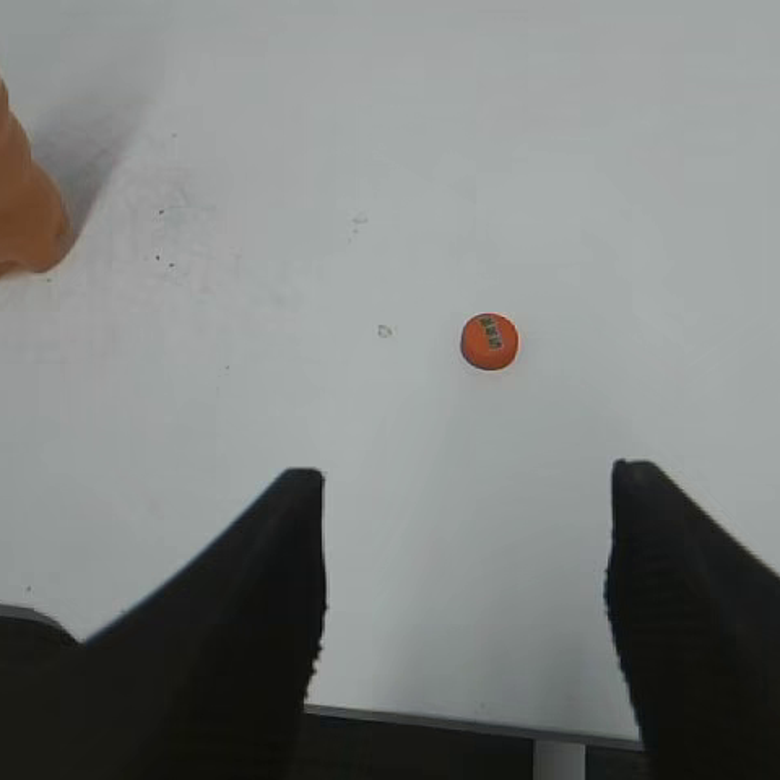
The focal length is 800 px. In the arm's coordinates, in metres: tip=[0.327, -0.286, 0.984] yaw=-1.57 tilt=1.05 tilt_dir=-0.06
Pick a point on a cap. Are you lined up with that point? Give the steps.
Cap: at (491, 340)
Where the gripper would land if lowered vertically: (397, 771)
Gap right in the image ≈ 0.038 m
Gap up in the image ≈ 0.193 m
Image right, in the arm's axes = (cos(yaw), sin(yaw)) = (cos(-1.57), sin(-1.57)) = (0.001, -1.000)
Image up, in the arm's axes = (-sin(yaw), cos(yaw)) = (1.000, 0.001)
Move = gap right × image right + gap up × image up = 0.038 × (0.001, -1.000) + 0.193 × (1.000, 0.001) = (0.193, -0.038) m
New position = tip + move = (0.327, -0.286) + (0.193, -0.038) = (0.520, -0.324) m
Distance to move = √(0.193² + (-0.038)²) = 0.197 m
Lined up (within 0.02 m)? 0.197 ≥ 0.02, so no
